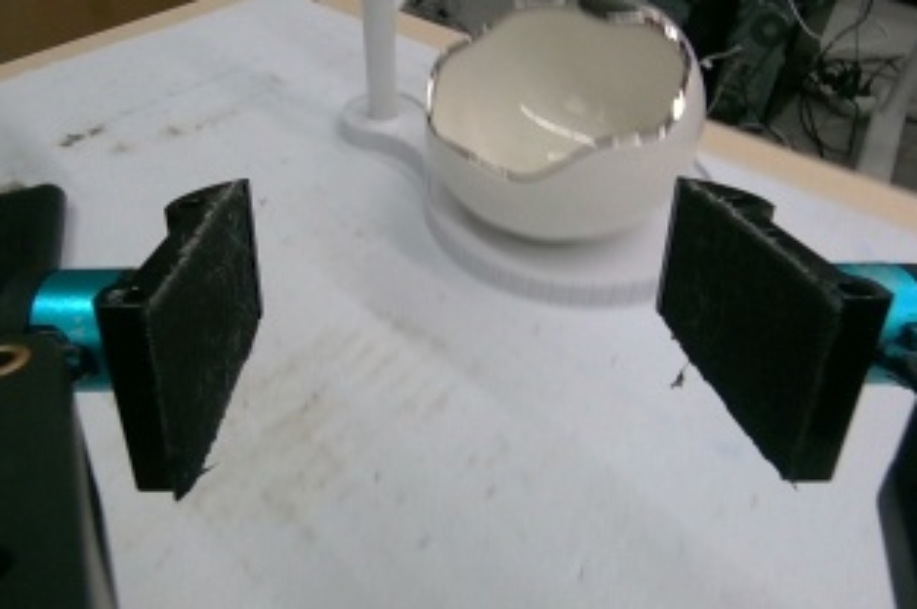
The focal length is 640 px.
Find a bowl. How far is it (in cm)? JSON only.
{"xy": [563, 95], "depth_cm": 35.6}
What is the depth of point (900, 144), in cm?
153.4
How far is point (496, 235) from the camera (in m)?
0.333
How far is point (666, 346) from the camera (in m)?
0.287
